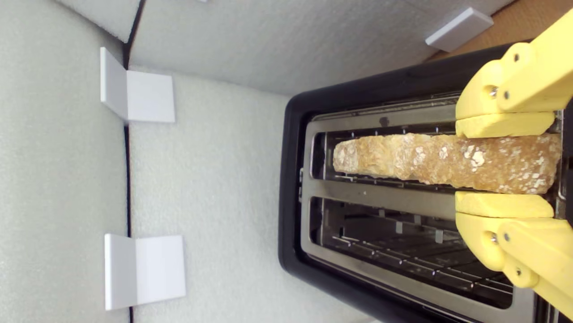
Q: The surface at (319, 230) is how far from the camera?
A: 407 mm
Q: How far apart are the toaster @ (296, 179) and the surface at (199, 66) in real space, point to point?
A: 220 mm
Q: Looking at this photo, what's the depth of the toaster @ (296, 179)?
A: 425 mm
